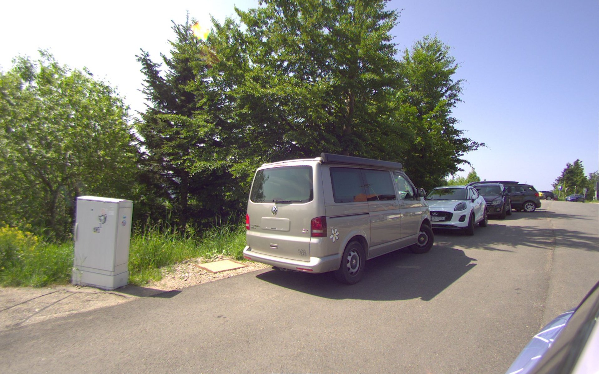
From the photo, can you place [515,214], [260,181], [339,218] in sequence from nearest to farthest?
[339,218] → [260,181] → [515,214]

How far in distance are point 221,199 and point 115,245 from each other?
4.43 metres

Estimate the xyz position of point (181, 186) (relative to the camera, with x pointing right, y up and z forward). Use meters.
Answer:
(-4.66, -0.11, 12.70)

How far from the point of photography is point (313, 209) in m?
4.48

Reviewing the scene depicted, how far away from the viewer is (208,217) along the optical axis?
1307 cm

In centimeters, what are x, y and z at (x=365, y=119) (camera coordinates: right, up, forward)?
(263, 234, 1172)

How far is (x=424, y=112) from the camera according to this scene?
55.7 ft

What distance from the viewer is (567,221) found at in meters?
12.4

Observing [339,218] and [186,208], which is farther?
[186,208]

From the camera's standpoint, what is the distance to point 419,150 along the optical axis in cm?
1603

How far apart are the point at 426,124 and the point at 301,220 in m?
13.3

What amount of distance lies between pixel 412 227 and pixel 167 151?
807 cm

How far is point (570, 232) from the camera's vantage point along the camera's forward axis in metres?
9.29

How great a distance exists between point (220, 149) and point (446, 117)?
13418mm

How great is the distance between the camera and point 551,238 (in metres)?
8.36

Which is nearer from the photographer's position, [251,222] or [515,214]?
[251,222]

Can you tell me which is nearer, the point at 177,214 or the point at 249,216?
the point at 249,216

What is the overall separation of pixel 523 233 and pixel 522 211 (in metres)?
10.4

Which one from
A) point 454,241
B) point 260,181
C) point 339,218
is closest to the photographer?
point 339,218

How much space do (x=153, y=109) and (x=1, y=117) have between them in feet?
16.6

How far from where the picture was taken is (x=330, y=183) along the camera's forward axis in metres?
4.67

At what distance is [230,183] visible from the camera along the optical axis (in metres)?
10.5

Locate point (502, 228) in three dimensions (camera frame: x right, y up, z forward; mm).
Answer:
(7150, -1497, 10719)
